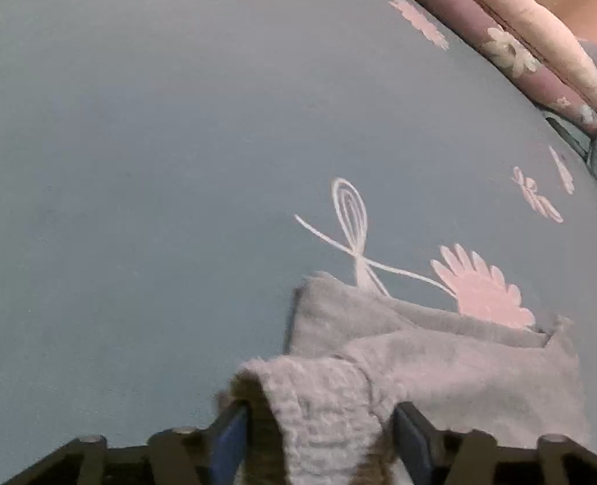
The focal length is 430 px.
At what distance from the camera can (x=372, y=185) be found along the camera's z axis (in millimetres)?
311

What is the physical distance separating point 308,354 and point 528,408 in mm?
146

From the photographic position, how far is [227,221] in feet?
0.724

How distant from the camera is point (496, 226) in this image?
405 mm

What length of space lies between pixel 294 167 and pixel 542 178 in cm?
51.4

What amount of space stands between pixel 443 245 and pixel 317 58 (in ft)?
0.678

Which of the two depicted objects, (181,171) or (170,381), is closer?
(170,381)

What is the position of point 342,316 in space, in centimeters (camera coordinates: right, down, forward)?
(2.2, 3.7, 21.4)

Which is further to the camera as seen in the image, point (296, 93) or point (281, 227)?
point (296, 93)

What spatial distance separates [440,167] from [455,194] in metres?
0.032

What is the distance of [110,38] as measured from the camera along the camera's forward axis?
0.813ft

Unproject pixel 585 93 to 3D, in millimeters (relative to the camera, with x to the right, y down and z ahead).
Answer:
(759, -441, 935)

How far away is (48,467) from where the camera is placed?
7.2cm

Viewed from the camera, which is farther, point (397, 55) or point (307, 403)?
point (397, 55)

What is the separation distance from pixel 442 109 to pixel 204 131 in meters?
0.347

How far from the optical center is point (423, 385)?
176 millimetres

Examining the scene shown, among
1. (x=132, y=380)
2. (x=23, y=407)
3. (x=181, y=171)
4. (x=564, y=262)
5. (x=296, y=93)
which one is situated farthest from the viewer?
(x=564, y=262)

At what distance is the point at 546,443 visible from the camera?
0.080 meters

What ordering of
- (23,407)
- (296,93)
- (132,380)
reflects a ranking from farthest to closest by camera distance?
(296,93), (132,380), (23,407)

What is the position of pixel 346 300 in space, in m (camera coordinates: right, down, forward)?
(0.025, 0.030, 0.221)

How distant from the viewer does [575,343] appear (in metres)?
0.387

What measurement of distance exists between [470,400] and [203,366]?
13.1 cm

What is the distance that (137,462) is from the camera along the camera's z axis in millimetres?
83
